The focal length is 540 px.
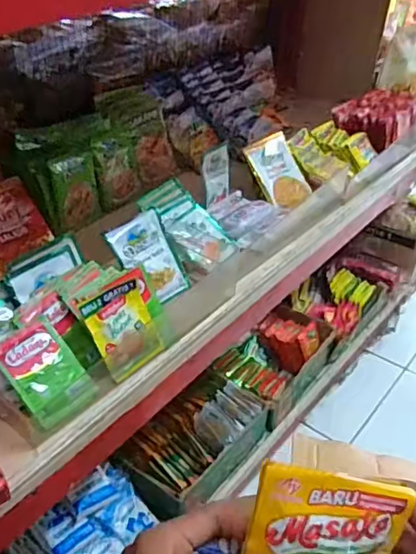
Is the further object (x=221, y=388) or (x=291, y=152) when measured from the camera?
(x=221, y=388)

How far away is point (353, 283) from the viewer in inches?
51.69

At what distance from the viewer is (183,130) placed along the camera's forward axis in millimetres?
955

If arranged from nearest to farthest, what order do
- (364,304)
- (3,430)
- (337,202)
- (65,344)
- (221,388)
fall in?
(3,430) → (65,344) → (337,202) → (221,388) → (364,304)

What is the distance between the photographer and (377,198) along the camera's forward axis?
3.134 ft

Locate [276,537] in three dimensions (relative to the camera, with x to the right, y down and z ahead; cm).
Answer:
(3.7, 14.3, 29.2)

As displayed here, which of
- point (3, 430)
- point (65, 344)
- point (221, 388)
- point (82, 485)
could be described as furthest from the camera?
point (221, 388)

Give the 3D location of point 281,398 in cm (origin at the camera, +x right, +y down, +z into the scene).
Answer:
(13.7, 22.9, 101.7)

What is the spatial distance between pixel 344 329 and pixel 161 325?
2.280ft

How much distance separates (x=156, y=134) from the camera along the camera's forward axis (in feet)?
3.027

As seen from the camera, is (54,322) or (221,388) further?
(221,388)

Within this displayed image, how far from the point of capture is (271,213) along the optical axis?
2.590 ft

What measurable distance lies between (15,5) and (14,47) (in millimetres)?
553

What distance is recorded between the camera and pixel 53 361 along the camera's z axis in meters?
0.514

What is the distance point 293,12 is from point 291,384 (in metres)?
0.797

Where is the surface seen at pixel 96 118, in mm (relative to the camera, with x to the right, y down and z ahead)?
(-175, -248, 860)

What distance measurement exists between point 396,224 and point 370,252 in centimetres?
10.0

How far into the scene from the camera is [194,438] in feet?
2.947

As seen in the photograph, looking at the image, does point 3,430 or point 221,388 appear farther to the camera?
point 221,388

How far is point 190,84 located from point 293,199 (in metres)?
0.334

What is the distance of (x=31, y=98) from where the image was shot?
804 mm

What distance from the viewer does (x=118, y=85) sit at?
0.945 meters

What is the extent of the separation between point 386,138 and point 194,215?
39.4 cm
